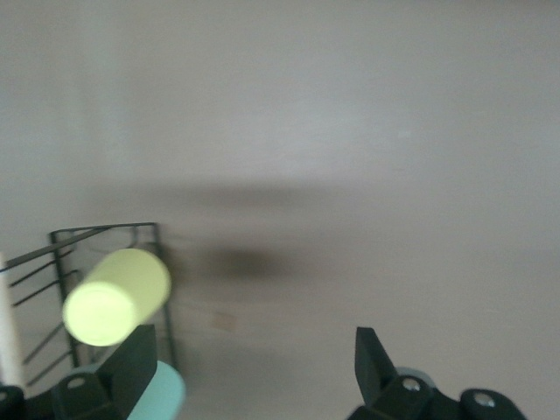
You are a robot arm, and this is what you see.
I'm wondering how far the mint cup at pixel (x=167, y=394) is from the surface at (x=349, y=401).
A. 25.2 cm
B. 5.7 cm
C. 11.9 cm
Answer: A
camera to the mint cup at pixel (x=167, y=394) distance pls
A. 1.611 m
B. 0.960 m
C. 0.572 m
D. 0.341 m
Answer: D
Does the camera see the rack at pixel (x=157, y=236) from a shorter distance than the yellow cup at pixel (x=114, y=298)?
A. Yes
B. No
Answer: B
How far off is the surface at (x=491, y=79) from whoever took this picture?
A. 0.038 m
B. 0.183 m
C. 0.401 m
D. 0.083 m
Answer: C
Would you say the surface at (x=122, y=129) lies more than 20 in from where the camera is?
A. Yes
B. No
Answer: B
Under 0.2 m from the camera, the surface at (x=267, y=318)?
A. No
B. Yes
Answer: A
